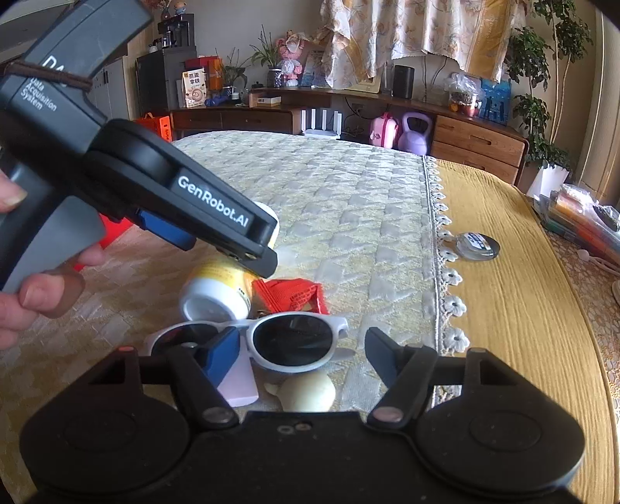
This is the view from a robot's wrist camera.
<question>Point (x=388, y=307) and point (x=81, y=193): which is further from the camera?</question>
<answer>Point (x=388, y=307).</answer>
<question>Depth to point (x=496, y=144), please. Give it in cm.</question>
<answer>Roughly 113.9 cm.</answer>
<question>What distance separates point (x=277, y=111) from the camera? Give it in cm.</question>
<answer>Roughly 161.8 cm.</answer>
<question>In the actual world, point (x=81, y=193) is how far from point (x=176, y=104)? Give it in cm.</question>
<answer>Roughly 246.6 cm.</answer>
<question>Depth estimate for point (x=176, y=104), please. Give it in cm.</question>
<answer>Roughly 196.4 cm.</answer>
